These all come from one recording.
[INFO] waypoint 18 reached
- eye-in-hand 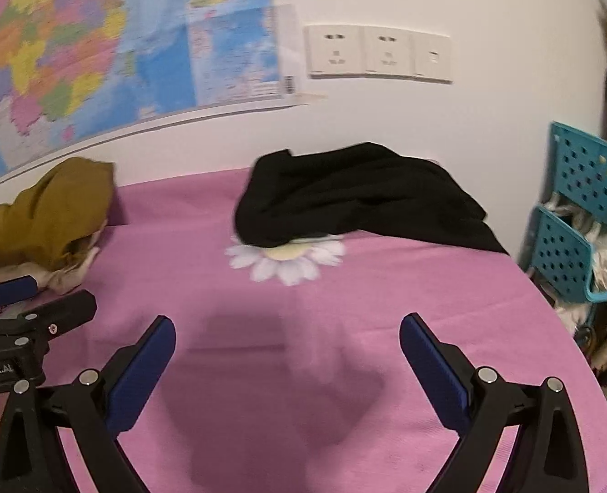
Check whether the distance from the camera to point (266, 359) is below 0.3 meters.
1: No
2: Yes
2
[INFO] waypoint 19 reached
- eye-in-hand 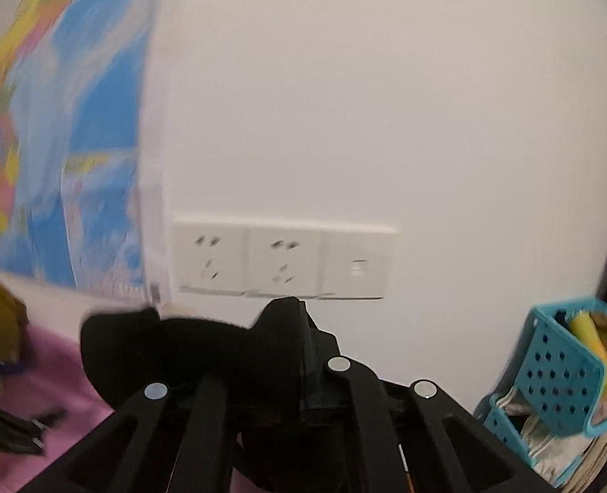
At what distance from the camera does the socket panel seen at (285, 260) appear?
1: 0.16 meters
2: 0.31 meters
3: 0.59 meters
2
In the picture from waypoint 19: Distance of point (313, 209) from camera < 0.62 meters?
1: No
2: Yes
2
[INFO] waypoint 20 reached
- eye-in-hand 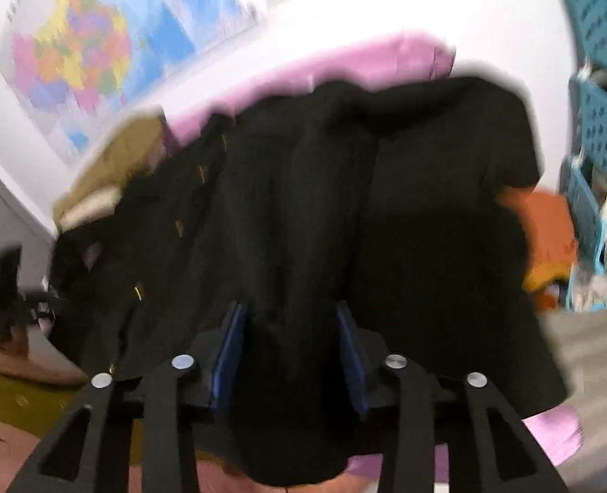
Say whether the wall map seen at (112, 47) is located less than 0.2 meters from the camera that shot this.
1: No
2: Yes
1
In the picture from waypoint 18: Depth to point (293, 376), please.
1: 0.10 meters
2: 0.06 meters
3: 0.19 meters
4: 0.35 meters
3
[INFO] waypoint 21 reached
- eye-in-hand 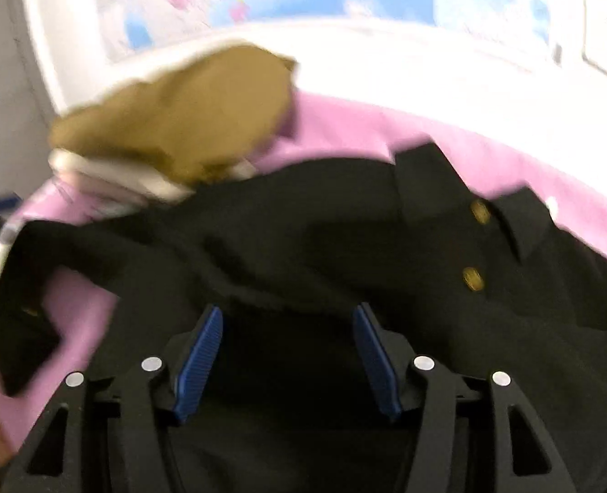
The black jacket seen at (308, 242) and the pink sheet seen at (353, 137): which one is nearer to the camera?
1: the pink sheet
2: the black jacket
2
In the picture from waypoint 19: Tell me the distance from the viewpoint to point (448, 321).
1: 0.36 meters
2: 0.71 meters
1
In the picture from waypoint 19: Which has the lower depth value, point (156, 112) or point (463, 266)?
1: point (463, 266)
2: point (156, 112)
2
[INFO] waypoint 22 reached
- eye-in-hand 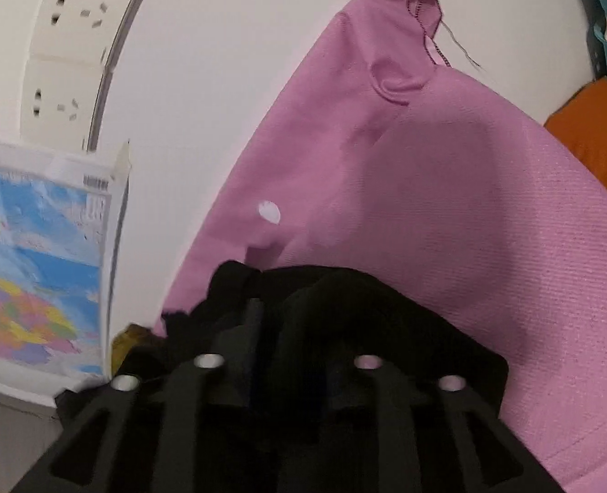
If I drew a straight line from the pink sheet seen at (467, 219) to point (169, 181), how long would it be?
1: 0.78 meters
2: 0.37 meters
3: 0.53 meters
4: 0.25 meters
4
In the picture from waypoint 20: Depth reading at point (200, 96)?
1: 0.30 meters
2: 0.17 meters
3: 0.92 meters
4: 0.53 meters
4
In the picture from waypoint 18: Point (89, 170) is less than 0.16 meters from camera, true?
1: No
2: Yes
1
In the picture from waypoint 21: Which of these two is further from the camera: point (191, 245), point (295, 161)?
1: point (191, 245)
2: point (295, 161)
2
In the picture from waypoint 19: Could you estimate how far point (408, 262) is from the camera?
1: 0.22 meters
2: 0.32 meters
2
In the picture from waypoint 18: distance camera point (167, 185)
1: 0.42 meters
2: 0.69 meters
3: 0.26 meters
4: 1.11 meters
1
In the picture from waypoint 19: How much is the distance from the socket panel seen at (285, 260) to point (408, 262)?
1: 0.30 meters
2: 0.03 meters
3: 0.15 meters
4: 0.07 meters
3
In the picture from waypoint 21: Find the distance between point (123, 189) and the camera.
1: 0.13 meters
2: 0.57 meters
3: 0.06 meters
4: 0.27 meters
4
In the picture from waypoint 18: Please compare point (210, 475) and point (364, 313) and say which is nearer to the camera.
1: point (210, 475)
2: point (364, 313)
1
